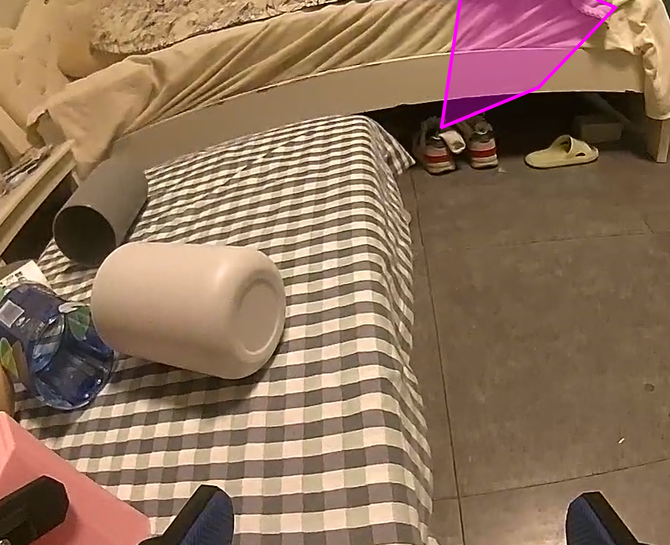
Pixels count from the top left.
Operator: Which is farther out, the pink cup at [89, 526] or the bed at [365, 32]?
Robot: The bed.
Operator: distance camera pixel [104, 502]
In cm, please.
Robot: Approx. 16.7 cm.
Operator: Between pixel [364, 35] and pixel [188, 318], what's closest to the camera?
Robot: Pixel [188, 318].
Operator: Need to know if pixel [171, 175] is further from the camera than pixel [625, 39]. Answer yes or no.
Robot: No.
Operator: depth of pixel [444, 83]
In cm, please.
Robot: Approx. 113.8 cm.
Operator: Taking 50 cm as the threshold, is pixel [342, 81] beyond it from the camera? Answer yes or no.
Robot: Yes.
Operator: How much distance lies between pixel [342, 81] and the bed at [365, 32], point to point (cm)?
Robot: Approx. 14.6 cm.
